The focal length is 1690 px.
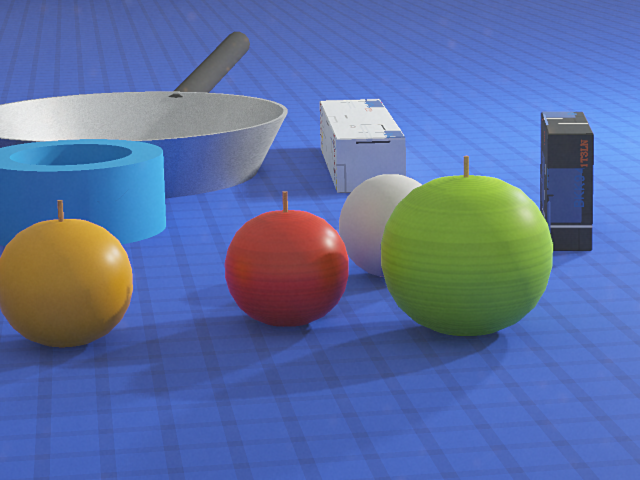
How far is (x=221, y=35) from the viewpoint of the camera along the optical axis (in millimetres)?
2179

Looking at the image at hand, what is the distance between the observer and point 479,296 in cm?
77.8

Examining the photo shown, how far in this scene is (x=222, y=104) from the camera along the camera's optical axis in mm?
1320

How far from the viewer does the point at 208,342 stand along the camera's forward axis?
0.812m

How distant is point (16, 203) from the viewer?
1010 millimetres

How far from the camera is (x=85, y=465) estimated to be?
652 millimetres

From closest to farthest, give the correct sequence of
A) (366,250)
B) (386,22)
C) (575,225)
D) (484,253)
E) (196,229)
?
(484,253), (366,250), (575,225), (196,229), (386,22)

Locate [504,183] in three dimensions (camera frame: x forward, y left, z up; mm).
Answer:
(803, -88, 27)

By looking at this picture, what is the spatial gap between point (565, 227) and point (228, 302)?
0.215 meters

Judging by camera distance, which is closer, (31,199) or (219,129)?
(31,199)

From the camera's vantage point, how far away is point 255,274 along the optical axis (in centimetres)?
81.0

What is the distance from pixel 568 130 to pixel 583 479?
1.255 ft

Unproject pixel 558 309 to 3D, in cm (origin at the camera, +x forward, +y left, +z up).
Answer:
(85.8, -12.1, -3.5)

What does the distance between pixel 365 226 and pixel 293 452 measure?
258mm

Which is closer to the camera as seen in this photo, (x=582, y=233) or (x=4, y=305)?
(x=4, y=305)

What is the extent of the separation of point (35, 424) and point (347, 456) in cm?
13.7

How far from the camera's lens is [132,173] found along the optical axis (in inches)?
40.06
